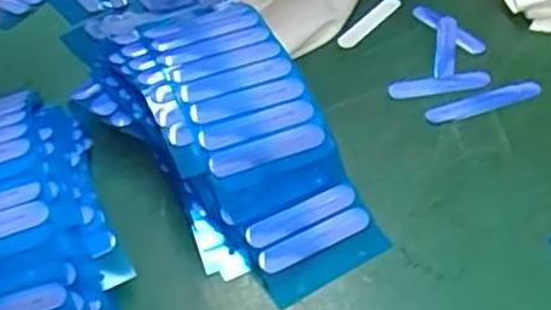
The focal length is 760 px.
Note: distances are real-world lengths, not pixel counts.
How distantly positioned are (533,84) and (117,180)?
209 mm

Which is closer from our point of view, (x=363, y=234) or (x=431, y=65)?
(x=363, y=234)

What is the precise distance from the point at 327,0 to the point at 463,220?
0.16 metres

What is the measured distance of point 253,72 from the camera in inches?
13.29

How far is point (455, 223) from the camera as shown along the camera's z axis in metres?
0.33

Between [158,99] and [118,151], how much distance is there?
5.0cm

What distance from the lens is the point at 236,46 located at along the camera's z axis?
34.5 centimetres

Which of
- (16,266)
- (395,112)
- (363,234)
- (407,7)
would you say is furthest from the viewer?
(407,7)

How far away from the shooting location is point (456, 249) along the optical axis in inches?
12.46

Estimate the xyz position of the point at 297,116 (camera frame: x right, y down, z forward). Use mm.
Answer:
(10, -17, 329)

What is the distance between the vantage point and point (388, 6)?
1.417 feet

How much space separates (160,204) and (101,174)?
0.135 feet

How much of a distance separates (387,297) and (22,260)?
14.3cm

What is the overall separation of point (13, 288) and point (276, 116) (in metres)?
0.12

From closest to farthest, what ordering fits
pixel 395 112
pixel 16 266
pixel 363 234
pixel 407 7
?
pixel 16 266
pixel 363 234
pixel 395 112
pixel 407 7

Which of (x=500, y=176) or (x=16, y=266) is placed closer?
(x=16, y=266)

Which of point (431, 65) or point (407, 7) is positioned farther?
point (407, 7)

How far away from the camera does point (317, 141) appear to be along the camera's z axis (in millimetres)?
327

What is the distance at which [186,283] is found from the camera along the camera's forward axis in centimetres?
31.8

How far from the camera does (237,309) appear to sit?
1.011 ft

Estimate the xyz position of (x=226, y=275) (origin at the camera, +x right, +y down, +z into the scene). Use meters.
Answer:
(-0.020, 0.050, 0.318)

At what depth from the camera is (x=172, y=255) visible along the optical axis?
1.072ft

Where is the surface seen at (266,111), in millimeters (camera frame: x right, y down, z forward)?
(-4, -19, 327)
